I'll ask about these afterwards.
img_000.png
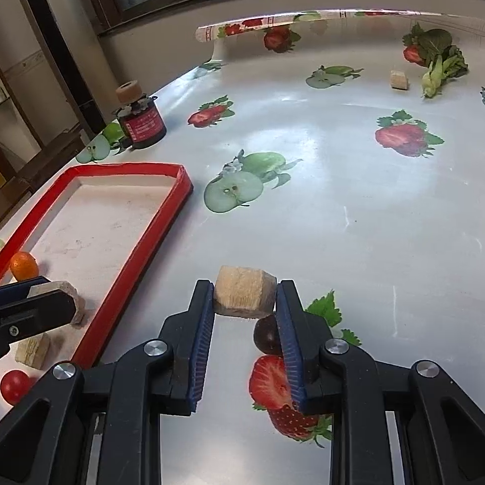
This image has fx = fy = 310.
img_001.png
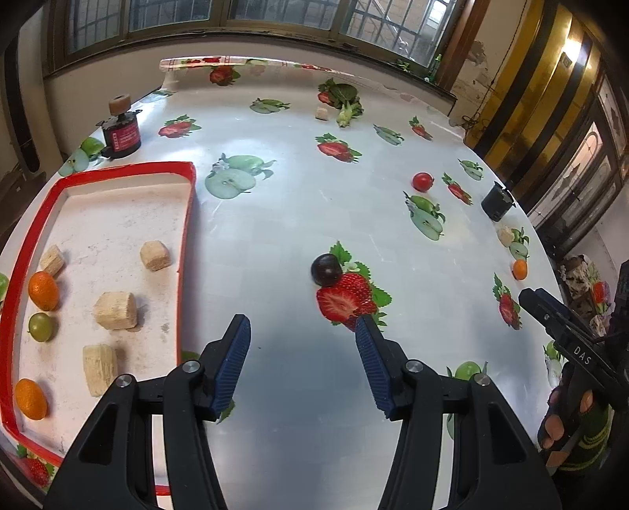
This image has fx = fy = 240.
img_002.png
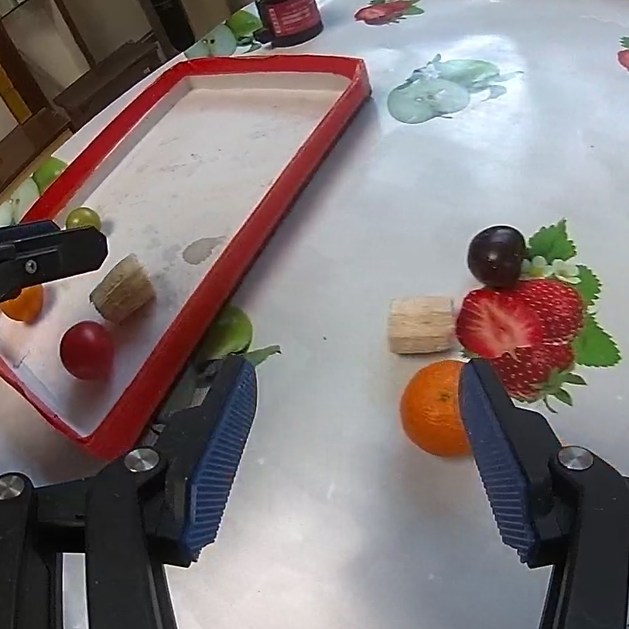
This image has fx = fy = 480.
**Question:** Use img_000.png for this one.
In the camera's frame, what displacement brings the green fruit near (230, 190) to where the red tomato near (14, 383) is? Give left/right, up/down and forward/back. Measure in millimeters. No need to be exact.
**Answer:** left 167 mm; down 155 mm; back 134 mm

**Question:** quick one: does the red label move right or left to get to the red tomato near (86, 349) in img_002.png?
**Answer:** left

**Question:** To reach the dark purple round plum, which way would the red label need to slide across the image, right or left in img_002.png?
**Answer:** right

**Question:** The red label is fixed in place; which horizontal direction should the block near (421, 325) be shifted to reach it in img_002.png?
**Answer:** left

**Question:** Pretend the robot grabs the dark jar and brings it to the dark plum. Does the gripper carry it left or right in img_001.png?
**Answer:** right

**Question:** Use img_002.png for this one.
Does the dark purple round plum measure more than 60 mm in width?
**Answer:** no

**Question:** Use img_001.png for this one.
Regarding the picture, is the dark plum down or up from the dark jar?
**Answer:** down

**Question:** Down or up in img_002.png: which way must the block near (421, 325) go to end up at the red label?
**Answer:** up

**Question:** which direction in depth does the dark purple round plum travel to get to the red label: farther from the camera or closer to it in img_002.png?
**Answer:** farther

